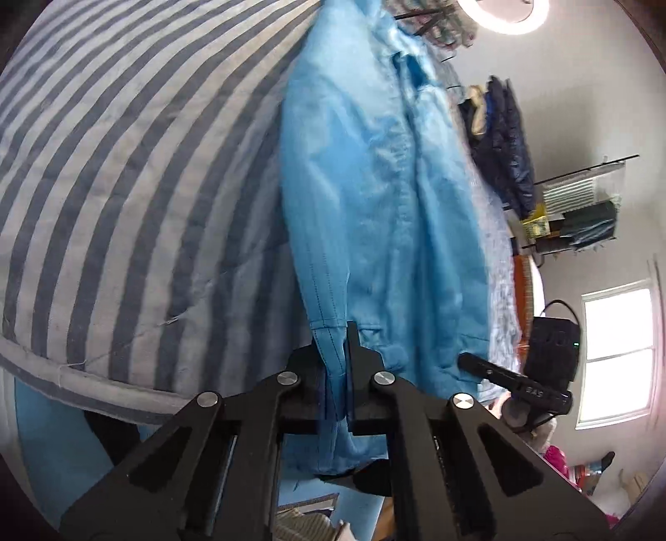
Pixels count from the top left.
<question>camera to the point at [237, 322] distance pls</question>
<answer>about 12.5 cm</answer>
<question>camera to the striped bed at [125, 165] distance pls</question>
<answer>about 9.0 cm</answer>
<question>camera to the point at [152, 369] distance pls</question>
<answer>about 8.9 cm</answer>
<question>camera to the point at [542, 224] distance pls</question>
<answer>about 192.1 cm</answer>
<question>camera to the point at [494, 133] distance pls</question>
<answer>about 45.6 cm</answer>
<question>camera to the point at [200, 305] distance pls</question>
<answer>about 11.2 cm</answer>
